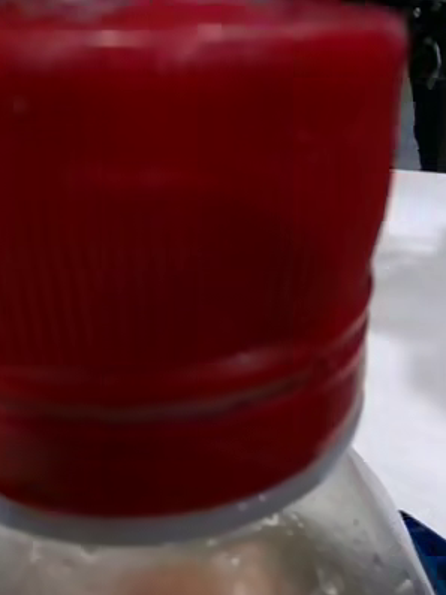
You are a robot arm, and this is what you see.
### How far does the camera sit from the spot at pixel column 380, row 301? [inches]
17.8 inches

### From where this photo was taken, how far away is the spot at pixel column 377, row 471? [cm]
29.1 centimetres

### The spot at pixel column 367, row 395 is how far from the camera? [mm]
347 millimetres

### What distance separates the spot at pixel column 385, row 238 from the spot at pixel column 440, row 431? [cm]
26.9 centimetres

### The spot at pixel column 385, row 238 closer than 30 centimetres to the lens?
nope

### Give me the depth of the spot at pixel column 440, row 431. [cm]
32.2 centimetres

